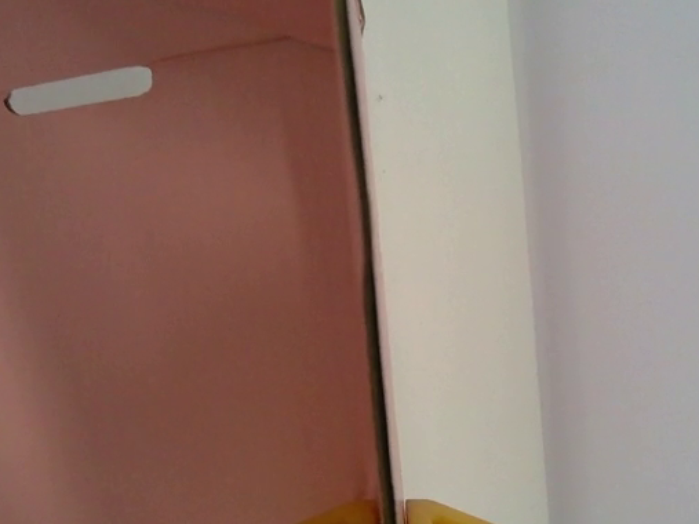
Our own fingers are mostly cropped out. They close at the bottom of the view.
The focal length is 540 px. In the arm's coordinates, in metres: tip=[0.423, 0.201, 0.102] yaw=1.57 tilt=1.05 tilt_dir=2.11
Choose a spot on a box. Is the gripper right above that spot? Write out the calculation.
Box: pixel (163, 361)
Where the gripper would land: (88, 444)
Offset right in the picture ~ 0.016 m
Offset up in the picture ~ 0.023 m
Picture right, in the arm's axes = (cos(yaw), sin(yaw)) = (cos(1.57), sin(1.57)) = (0.001, 1.000)
Picture up, in the arm's axes = (-sin(yaw), cos(yaw)) = (-1.000, 0.001)
Move = offset right * picture right + offset up * picture up = 0.016 * (0.001, 1.000) + 0.023 * (-1.000, 0.001) = (-0.023, 0.016) m
New position = tip + move = (0.423, 0.201) + (-0.023, 0.016) = (0.400, 0.217) m
Distance to move = sqrt((-0.023)**2 + 0.016**2) = 0.028 m
Lined up (within 0.02 m)? 0.028 >= 0.02, so no
